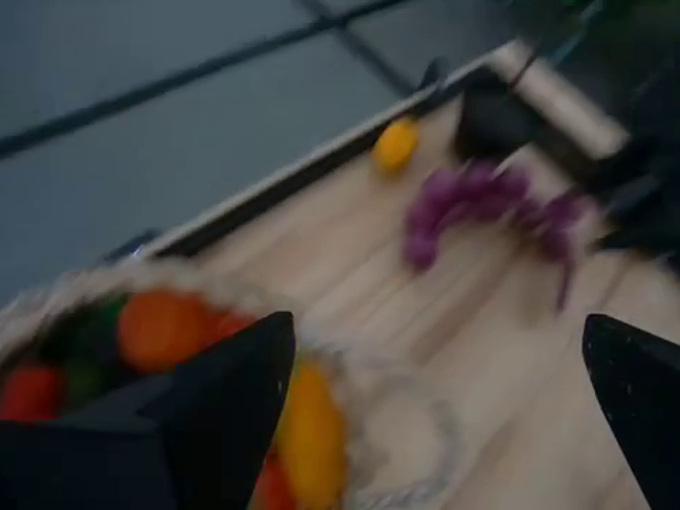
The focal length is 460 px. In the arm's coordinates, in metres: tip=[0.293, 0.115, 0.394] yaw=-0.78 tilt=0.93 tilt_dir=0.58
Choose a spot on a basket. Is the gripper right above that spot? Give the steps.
Basket: pixel (397, 403)
Going straight down, the gripper lands at: (314, 478)
Gap right in the image ~ 0.091 m
Gap up in the image ~ 0.089 m
Image right, in the arm's axes = (cos(yaw), sin(yaw)) = (cos(-0.78), sin(-0.78)) = (0.711, -0.703)
Image up, in the arm's axes = (-sin(yaw), cos(yaw)) = (0.703, 0.711)
Move = gap right * image right + gap up * image up = 0.091 * (0.711, -0.703) + 0.089 * (0.703, 0.711) = (0.127, -0.001) m
Goal = tip + move = (0.293, 0.115) + (0.127, -0.001) = (0.420, 0.114) m
Length of the move = sqrt(0.127**2 + (-0.001)**2) = 0.127 m
Lined up (within 0.02 m)? 0.127 >= 0.02, so no
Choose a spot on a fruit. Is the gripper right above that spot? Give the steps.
Fruit: pixel (167, 325)
Going straight down, the gripper lands at: (314, 478)
Gap right in the image ~ -0.133 m
Gap up in the image ~ 0.109 m
Image right, in the arm's axes = (cos(yaw), sin(yaw)) = (cos(-0.78), sin(-0.78)) = (0.711, -0.703)
Image up, in the arm's axes = (-sin(yaw), cos(yaw)) = (0.703, 0.711)
Move = gap right * image right + gap up * image up = -0.133 * (0.711, -0.703) + 0.109 * (0.703, 0.711) = (-0.018, 0.171) m
Goal = tip + move = (0.293, 0.115) + (-0.018, 0.171) = (0.275, 0.286) m
Length of the move = sqrt((-0.018)**2 + 0.171**2) = 0.172 m
Lined up (within 0.02 m)? 0.172 >= 0.02, so no
